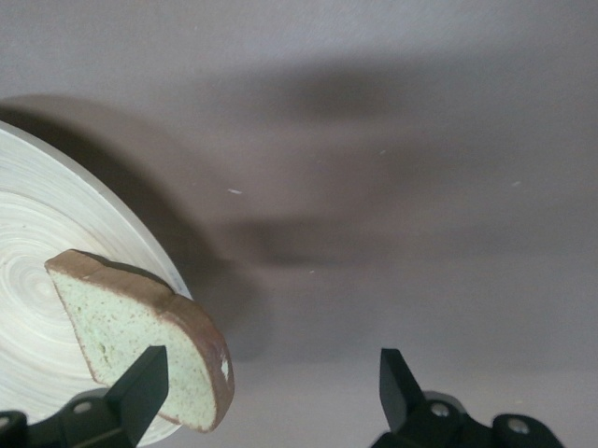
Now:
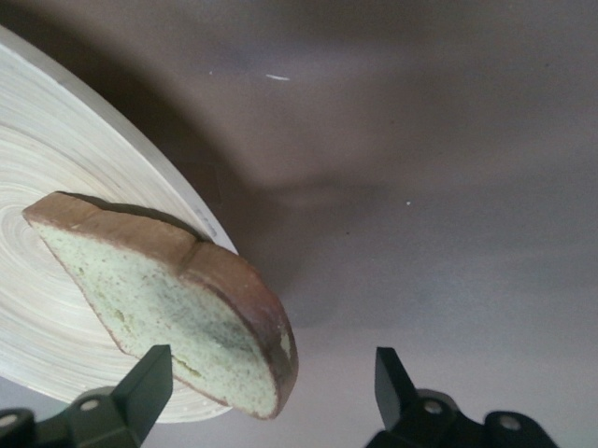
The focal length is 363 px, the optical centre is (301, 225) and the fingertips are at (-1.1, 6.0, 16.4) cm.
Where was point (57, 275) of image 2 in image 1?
[45, 313]
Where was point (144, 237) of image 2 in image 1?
[137, 288]
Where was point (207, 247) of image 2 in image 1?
[179, 298]
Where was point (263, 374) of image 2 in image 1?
[208, 391]
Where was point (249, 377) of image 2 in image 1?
[197, 394]
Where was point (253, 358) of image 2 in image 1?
[202, 377]
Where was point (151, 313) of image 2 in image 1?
[131, 344]
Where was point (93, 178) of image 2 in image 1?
[98, 243]
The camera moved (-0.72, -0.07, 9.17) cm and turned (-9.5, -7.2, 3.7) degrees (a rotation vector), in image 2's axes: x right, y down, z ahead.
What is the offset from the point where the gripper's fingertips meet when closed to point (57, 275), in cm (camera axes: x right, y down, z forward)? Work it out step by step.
Match in image 1: (45, 313)
Lens distortion: small
Corrected for the turn = (45, 313) rotated by (9.5, 7.2, -3.7) degrees = (117, 260)
Shift in x = 117 - 57 = 60 px
Pixels from centre = 117 - 301 = -184 px
Depth = (focal length × move right - pixels from centre × move ahead) / shift = (363 × (-0.72) - (-184) × 9.17) / 60 = (-261.36 - (-1687.28)) / 60 = 1425.92 / 60 = 23.8 cm
Right of the camera ≈ -16.2 cm
Down from the camera ≈ 3.3 cm
Offset = (right, down, depth) - fingertips = (-16.2, 3.3, 23.8) - (-1.1, 6.0, 16.4) = (-15.1, -2.7, 7.4) cm
Between the fingers? no
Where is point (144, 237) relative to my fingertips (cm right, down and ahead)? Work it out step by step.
Match in image 1: (137, 288)
Lens distortion: small
Corrected for the turn = (137, 288) rotated by (9.5, 7.2, -3.7) degrees = (194, 234)
Shift in x = 194 - 144 = 50 px
Pixels from centre = 194 - 301 = -107 px
Depth = (focal length × move right - pixels from centre × move ahead) / shift = (363 × (-0.72) - (-107) × 9.17) / 50 = (-261.36 - (-981.19)) / 50 = 719.83 / 50 = 14.4 cm
Right of the camera = (x - centre x) × depth / focal length = (144 - 301) × 14.4 / 363 = -6.2 cm
Down from the camera = (y - centre y) × depth / focal length = (237 - 225) × 14.4 / 363 = 0.5 cm
Offset = (right, down, depth) - fingertips = (-6.2, 0.5, 14.4) - (-1.1, 6.0, 16.4) = (-5.1, -5.5, -2.0) cm
Between the fingers? no
